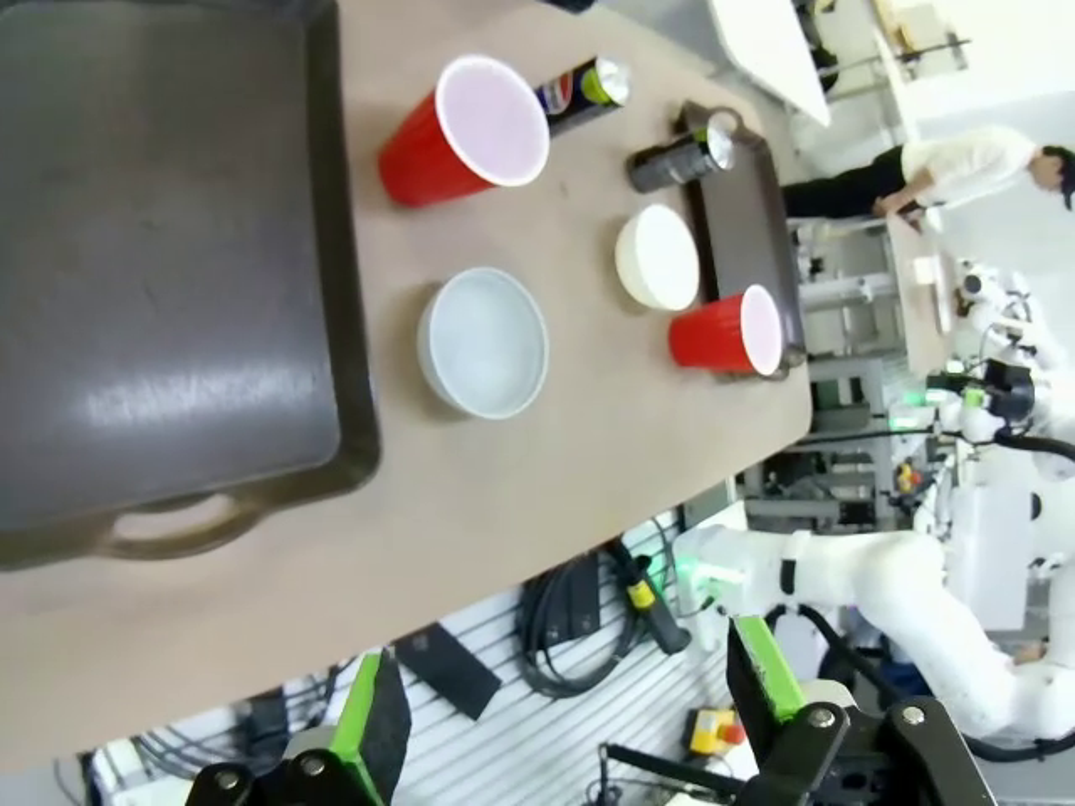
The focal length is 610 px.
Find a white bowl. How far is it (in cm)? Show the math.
Pixel: (486, 341)
Edges: (482, 267), (482, 417)
Span in the image = 417 - 267 = 150 px
Real span ≈ 12.2 cm
Depth = focal length × real span / span in the image = 610 × 12.2 / 150 = 49.6 cm
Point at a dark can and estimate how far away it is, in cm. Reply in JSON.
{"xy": [583, 89], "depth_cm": 47.9}
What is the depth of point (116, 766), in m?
0.368
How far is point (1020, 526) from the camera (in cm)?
178.7
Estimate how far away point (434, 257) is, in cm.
49.9
